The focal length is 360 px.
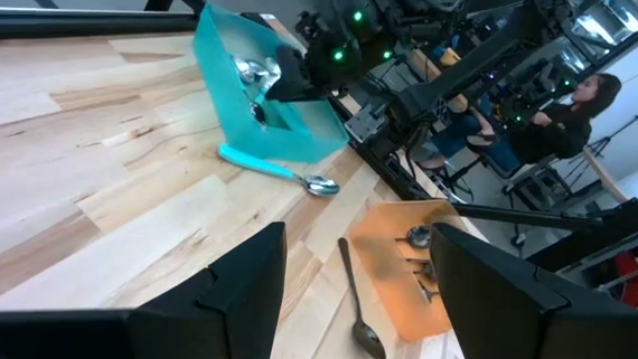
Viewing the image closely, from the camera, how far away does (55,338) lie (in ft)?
0.119

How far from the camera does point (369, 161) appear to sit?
710 mm

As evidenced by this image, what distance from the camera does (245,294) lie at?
0.069 metres

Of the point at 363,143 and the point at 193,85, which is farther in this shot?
the point at 363,143

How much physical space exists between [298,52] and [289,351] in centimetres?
35.2

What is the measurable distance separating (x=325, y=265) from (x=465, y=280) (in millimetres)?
390

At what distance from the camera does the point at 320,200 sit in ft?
1.771

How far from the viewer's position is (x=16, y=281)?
25.6 cm

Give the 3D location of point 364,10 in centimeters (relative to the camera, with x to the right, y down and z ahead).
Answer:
(5.2, -19.3, 41.0)

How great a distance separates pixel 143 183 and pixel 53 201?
8.0cm

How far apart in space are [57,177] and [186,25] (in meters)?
0.355

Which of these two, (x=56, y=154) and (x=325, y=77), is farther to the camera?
(x=325, y=77)

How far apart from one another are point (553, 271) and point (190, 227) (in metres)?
0.638

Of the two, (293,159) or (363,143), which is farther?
(363,143)

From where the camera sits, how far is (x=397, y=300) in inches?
18.69

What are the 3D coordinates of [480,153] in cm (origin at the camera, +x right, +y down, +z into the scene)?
(106.6, -17.0, 236.0)

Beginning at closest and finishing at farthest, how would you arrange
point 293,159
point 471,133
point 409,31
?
point 409,31 → point 293,159 → point 471,133

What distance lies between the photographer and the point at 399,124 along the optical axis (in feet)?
2.202

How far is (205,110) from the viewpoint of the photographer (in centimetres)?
49.8

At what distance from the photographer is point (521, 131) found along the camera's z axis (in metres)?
2.157

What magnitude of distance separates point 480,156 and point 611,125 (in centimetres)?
280.4

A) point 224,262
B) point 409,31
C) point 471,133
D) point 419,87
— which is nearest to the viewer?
point 224,262

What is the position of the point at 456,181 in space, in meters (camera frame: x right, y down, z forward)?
(1.051, 0.017, 2.753)
